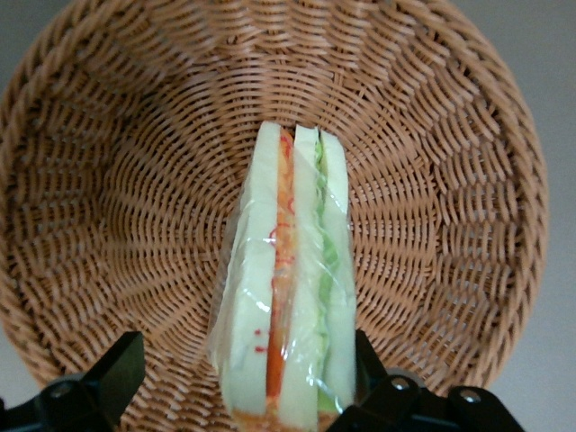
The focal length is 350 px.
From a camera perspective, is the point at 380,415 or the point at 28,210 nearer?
the point at 380,415

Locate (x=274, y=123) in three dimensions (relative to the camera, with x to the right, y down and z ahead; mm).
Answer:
(-9, -55, 199)

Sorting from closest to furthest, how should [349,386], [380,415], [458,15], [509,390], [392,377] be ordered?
[380,415]
[392,377]
[349,386]
[458,15]
[509,390]

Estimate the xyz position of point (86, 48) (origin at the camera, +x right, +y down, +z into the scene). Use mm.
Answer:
(-100, -85, 170)

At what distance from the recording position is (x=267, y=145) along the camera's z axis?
188 mm

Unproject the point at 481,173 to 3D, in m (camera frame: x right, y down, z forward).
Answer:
(0.106, -0.026, 0.194)

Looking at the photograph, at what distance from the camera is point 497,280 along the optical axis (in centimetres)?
19.5

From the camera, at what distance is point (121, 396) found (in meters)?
0.124

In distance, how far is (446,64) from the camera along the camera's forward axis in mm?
179

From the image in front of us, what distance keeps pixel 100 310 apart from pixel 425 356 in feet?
0.664

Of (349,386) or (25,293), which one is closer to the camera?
(349,386)

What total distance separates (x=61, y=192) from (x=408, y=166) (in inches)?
8.00

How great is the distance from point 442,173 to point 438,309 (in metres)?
0.084

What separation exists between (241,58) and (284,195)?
9.5cm

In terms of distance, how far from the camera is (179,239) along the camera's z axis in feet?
0.711

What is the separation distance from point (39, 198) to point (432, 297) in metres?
0.238

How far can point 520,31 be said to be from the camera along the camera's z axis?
214 mm

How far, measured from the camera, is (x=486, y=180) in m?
0.193

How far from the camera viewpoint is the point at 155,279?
21.9cm

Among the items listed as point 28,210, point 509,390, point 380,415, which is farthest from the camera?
point 509,390

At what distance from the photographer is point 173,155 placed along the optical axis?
0.212 m

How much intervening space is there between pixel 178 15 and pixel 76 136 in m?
0.087
